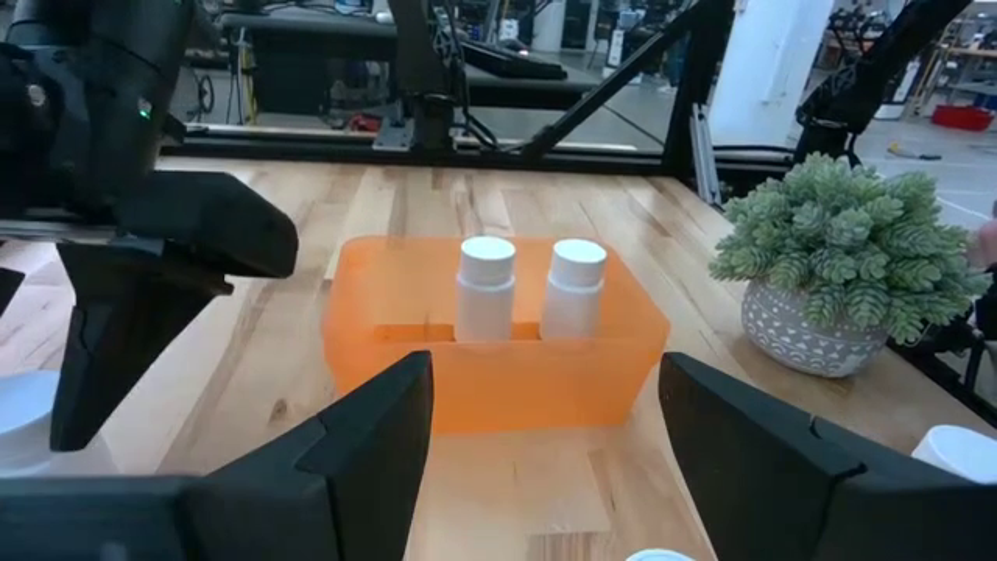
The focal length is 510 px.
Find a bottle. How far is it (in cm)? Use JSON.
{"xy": [486, 278], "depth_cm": 30.9}
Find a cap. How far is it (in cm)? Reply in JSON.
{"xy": [580, 254], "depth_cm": 32.2}
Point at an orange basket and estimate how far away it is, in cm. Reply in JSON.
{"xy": [524, 382], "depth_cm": 26.9}
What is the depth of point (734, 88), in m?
3.189
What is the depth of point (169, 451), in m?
0.268
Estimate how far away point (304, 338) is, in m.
0.358
